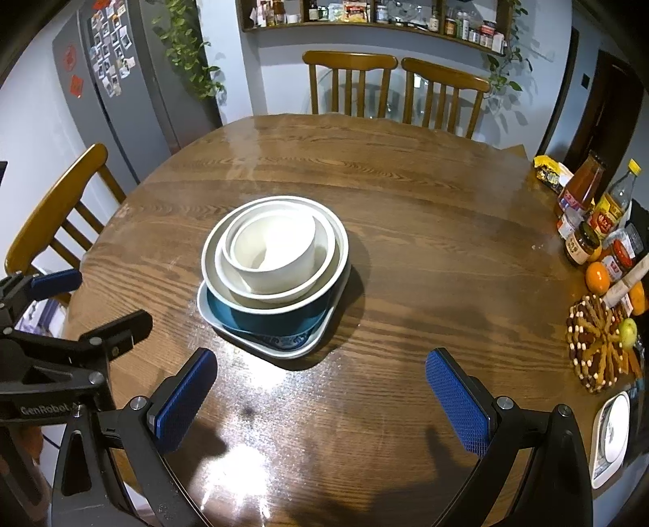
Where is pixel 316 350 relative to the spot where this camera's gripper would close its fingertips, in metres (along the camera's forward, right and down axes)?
(0.110, -0.007, 0.037)

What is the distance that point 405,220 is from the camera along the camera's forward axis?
334 mm

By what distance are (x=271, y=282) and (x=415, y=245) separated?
0.663 ft

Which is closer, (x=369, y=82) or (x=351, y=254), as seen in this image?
(x=351, y=254)

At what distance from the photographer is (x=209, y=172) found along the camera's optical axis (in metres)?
0.43

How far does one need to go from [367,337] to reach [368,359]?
23 millimetres

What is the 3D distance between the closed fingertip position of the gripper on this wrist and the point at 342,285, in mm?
111

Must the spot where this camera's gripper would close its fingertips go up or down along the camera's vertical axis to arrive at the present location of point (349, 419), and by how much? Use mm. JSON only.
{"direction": "down", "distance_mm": 94}

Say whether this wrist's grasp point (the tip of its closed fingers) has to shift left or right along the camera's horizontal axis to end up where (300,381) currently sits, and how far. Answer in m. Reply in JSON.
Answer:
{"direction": "left", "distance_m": 0.022}

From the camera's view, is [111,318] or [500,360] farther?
[111,318]

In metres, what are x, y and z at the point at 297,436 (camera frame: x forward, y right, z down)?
(0.193, -0.023, 0.145)

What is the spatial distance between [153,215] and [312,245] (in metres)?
0.35

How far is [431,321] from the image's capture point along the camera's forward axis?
0.821 feet

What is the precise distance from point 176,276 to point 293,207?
189 millimetres

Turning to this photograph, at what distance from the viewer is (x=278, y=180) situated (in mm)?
393

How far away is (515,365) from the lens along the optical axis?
21.2cm

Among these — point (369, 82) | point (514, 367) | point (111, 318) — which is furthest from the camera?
point (369, 82)

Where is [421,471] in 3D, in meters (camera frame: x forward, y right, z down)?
(0.166, 0.091, 0.180)

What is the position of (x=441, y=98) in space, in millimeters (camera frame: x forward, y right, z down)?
(871, 568, -852)

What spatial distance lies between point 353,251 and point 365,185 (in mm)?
139

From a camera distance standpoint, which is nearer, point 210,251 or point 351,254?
point 210,251

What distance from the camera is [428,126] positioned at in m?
1.01

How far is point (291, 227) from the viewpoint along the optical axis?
0.23 metres

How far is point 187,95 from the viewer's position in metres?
0.89

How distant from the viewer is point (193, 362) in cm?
9.0

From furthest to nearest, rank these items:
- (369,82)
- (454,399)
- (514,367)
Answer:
(369,82)
(514,367)
(454,399)

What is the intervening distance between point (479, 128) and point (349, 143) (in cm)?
117.5
